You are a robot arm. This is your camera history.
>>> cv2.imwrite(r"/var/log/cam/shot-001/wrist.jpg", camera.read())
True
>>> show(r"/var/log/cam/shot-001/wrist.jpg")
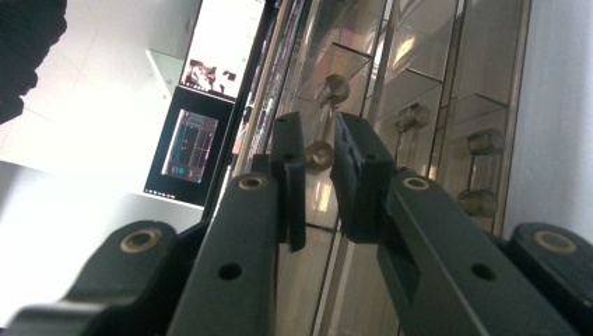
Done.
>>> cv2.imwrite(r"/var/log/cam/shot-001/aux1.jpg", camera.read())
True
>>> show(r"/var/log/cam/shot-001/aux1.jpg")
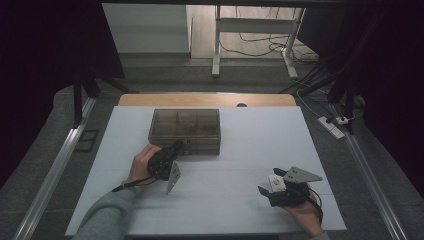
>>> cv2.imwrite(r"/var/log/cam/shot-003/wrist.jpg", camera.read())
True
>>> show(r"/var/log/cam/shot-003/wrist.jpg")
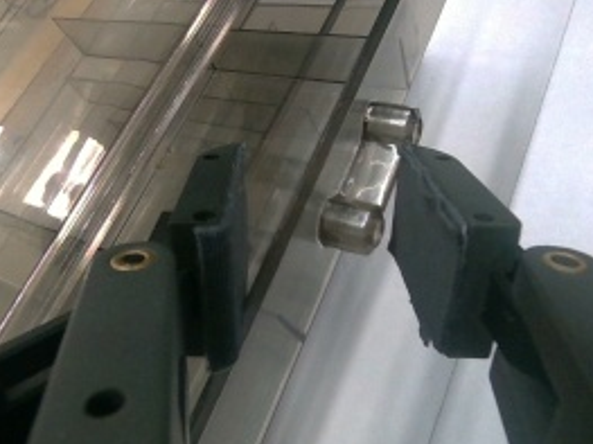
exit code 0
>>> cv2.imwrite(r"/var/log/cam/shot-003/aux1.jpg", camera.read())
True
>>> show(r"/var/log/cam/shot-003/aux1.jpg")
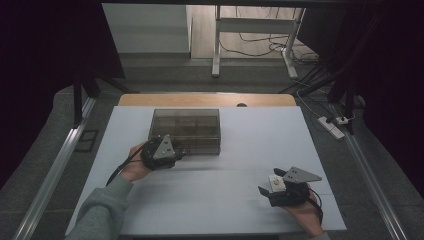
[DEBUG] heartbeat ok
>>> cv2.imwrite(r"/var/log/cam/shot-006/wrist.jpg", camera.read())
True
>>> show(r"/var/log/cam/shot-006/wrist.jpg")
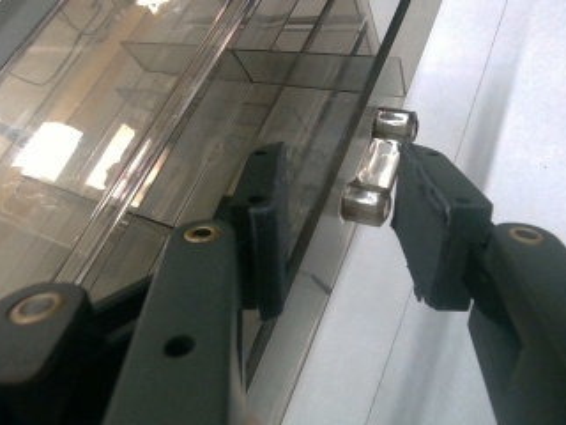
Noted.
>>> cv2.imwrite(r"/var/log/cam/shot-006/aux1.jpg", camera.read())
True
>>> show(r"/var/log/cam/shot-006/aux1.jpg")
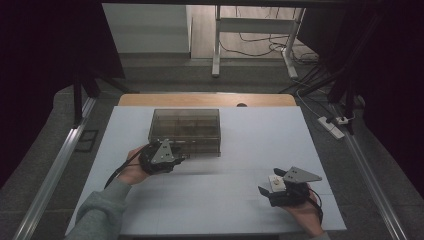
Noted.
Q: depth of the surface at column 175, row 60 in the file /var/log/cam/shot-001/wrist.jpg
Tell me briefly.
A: That's 322.0 cm.
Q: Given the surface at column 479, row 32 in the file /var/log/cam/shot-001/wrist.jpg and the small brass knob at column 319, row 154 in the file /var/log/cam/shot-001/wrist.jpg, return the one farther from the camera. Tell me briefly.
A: It would be the surface at column 479, row 32 in the file /var/log/cam/shot-001/wrist.jpg.
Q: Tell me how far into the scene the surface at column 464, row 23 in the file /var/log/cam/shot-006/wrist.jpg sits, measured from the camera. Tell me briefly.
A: 21.9 cm or so.
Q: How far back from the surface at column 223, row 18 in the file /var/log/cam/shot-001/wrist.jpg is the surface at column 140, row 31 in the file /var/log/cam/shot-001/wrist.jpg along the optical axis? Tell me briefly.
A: Around 144.3 cm, I think.
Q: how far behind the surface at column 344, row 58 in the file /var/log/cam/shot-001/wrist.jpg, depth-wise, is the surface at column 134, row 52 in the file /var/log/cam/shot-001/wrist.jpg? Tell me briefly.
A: Around 270.0 cm deeper.
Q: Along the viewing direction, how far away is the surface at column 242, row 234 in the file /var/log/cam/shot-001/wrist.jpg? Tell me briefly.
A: Maybe 6.3 cm.
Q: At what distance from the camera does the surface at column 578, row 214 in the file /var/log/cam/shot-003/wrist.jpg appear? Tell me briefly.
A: Around 17.0 cm.
